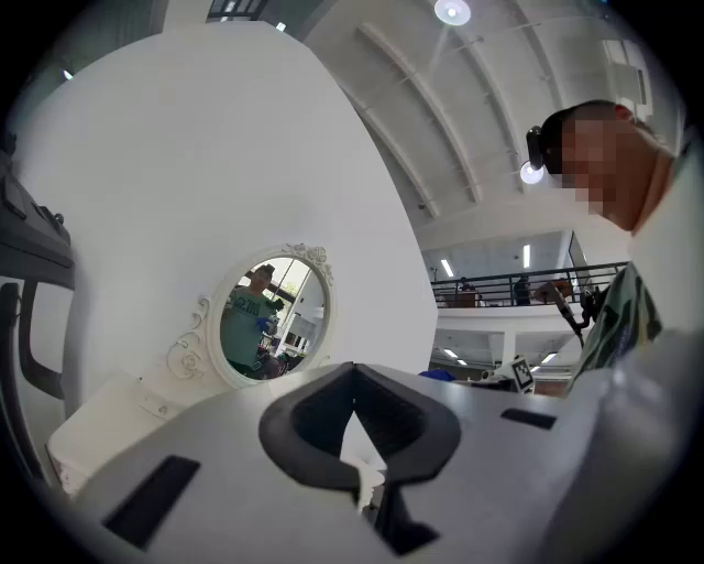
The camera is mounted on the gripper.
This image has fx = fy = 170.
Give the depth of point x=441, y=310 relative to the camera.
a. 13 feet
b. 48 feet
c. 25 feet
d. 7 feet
a. 13 feet
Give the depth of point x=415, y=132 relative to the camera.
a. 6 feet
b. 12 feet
b. 12 feet
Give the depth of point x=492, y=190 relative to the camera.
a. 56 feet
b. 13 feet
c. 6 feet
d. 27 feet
b. 13 feet
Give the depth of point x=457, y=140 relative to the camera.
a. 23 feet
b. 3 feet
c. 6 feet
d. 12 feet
d. 12 feet
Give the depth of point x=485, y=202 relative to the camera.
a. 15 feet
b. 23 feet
a. 15 feet
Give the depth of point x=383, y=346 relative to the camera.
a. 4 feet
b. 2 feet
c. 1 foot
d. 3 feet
a. 4 feet
